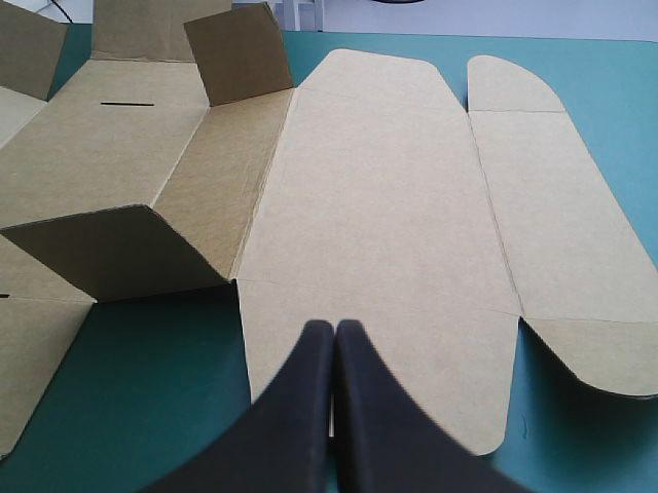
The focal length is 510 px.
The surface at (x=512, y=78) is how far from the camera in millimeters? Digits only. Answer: 560
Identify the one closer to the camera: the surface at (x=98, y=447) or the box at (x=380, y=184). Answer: surface at (x=98, y=447)
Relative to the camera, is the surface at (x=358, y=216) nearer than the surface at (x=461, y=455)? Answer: no
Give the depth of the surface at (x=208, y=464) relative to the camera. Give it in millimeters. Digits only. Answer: 64
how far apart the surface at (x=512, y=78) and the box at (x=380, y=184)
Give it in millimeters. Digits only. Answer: 256
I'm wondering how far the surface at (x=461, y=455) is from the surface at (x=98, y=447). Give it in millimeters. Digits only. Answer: 252
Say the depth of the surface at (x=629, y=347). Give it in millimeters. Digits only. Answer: 288
